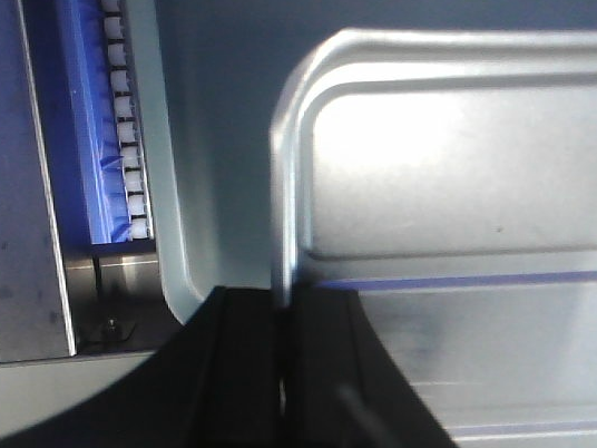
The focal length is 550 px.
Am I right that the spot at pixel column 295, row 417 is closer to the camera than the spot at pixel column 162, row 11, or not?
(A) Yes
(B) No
A
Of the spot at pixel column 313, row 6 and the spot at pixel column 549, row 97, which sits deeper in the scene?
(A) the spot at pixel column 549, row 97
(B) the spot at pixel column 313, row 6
B
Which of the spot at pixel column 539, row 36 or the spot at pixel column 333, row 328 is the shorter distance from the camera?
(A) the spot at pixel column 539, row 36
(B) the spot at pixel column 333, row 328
B
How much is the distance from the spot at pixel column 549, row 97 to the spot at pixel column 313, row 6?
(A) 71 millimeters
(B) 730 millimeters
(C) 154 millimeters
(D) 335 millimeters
C
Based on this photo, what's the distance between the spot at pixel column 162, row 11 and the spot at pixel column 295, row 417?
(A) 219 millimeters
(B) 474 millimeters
A
